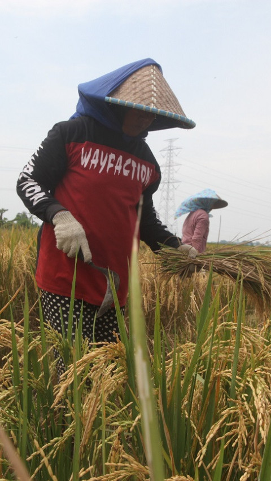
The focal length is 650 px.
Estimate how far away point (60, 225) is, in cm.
232.6
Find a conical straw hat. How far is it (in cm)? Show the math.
Pixel: (151, 97)
Edge pixels: (125, 80), (195, 124)
Size in the image = sqrt((195 - 125)**2 + (124 - 80)**2) = 83 px
Physical size ~ 31.1 cm
Distance from the camera = focal length * physical size / size in the image = 650 * 31.1 / 83 = 243.6 cm
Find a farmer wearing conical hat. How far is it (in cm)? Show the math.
Pixel: (100, 192)
Edge pixels: (60, 331), (132, 63)
Size in the image = sqrt((132 - 60)**2 + (331 - 63)**2) = 278 px
Physical size ~ 106.5 cm
Distance from the camera = focal length * physical size / size in the image = 650 * 106.5 / 278 = 249.0 cm
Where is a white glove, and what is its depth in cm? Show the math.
Pixel: (70, 235)
Edge pixels: (57, 212), (86, 261)
Size in the image = sqrt((86 - 57)**2 + (261 - 212)**2) = 57 px
Physical size ~ 20.4 cm
Distance from the camera = focal length * physical size / size in the image = 650 * 20.4 / 57 = 232.6 cm
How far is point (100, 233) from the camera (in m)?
2.51
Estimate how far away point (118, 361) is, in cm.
168.4
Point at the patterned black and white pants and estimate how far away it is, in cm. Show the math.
Pixel: (88, 320)
Edge pixels: (42, 306), (118, 334)
Size in the image = sqrt((118 - 42)**2 + (334 - 306)**2) = 81 px
Physical size ~ 32.1 cm
Distance from the camera = focal length * physical size / size in the image = 650 * 32.1 / 81 = 257.6 cm
